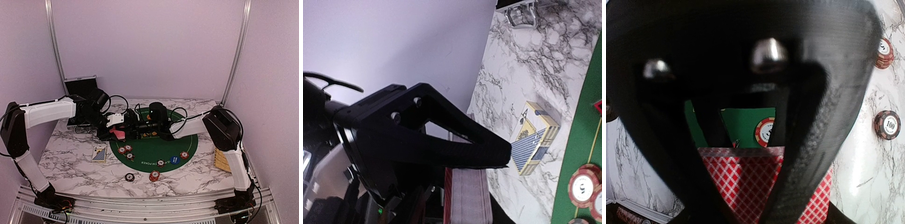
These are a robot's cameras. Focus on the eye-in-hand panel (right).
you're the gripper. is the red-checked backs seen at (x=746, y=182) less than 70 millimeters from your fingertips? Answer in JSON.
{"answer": true}
